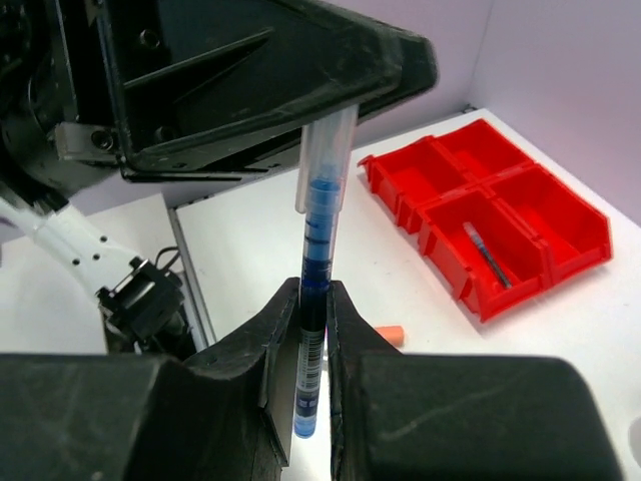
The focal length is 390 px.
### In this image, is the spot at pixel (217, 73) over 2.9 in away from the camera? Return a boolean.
True

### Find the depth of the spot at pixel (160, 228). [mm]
669 mm from the camera.

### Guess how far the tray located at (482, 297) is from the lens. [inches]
It's 20.2 in away.

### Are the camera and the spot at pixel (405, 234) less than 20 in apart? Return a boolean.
False

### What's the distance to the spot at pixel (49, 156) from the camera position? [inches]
Its depth is about 7.1 in.

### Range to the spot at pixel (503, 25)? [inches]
The spot at pixel (503, 25) sits about 29.9 in away.

